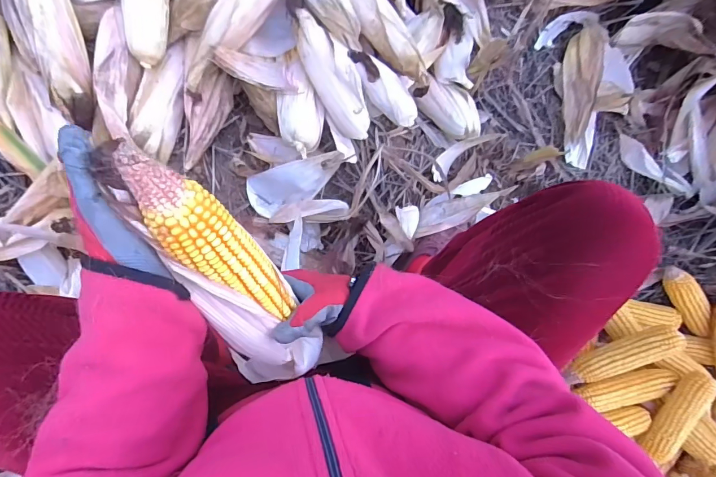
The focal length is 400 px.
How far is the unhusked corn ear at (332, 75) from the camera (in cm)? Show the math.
Edges: (298, 8), (362, 139)
True size ≈ 23.5 cm
Size in the image = √((362 − 298)² + (139 − 8)²) = 146 px
Depth = focal length × true size / size in the image = 400 × 23.5 / 146 = 64.4 cm
